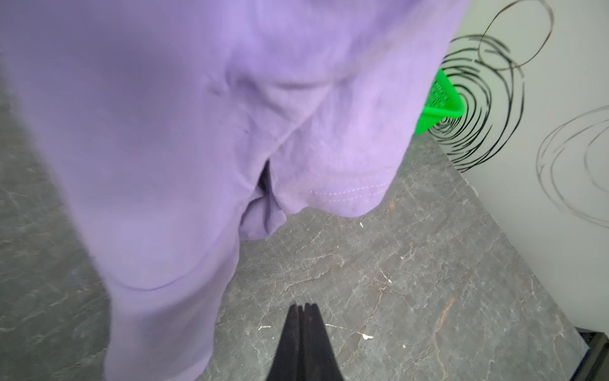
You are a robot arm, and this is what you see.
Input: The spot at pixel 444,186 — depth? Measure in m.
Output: The estimated depth of the spot at pixel 444,186 from the camera is 0.474 m.
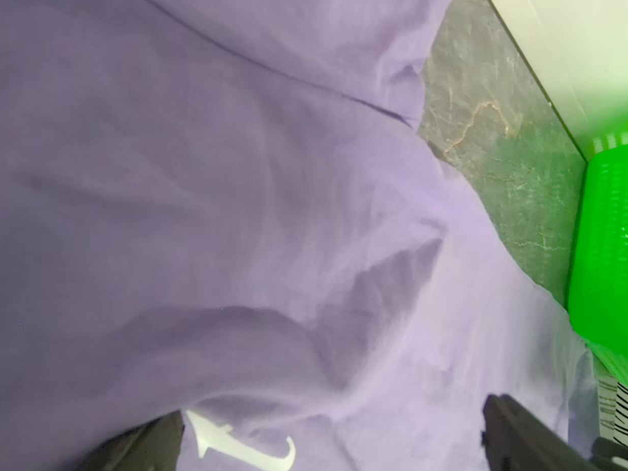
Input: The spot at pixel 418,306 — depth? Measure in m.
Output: The estimated depth of the spot at pixel 418,306 from the camera is 0.172 m.
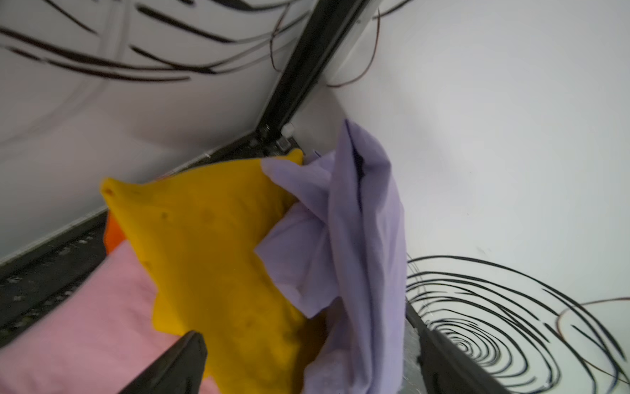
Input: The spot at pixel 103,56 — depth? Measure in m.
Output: The estimated depth of the spot at pixel 103,56 from the camera is 0.129 m.
